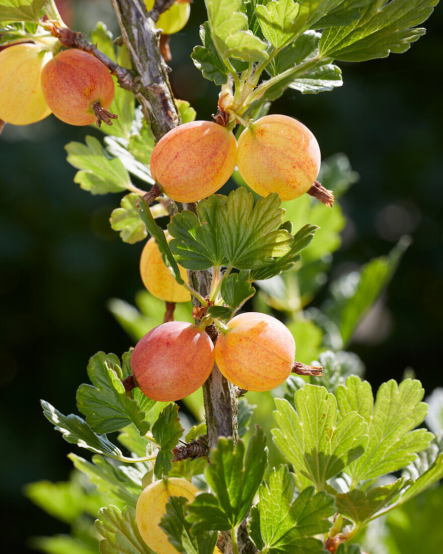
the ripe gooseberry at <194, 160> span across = 1.9 cm
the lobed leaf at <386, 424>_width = 2.7 cm
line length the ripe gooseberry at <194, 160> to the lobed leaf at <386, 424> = 9.7 cm
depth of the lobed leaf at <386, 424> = 23.4 cm
